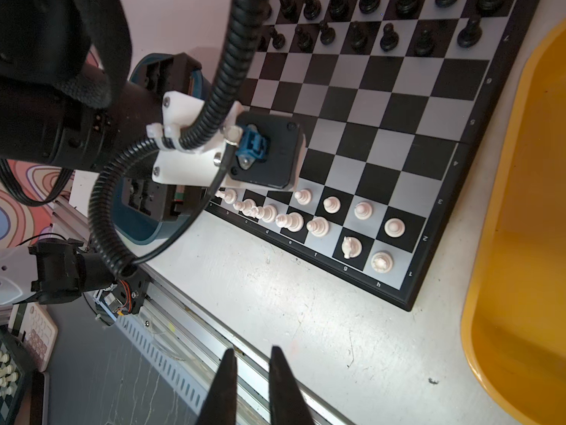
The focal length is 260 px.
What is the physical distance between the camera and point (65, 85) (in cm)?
10.4

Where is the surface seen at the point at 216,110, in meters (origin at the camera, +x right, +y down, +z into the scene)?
(-0.026, -0.036, 0.094)

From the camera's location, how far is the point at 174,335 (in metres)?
0.379

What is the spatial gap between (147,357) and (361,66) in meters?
0.489

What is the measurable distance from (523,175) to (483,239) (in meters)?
0.086

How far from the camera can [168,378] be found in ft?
1.229

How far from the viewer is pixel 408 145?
25.4 centimetres

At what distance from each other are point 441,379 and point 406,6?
0.317m

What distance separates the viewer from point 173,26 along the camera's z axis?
43.2 centimetres

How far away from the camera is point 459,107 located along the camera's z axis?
0.790 feet

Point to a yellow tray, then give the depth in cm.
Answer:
[549,225], 22.4 cm

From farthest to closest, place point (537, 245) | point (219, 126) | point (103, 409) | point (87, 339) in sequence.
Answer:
point (87, 339)
point (103, 409)
point (537, 245)
point (219, 126)

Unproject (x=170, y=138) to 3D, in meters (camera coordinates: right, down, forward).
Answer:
(-0.054, -0.033, 0.117)

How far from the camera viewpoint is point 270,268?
1.050 ft

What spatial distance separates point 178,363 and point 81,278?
204 millimetres

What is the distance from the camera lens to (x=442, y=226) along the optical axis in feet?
0.783

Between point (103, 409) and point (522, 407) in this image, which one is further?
point (103, 409)

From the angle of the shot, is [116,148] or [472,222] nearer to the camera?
[116,148]
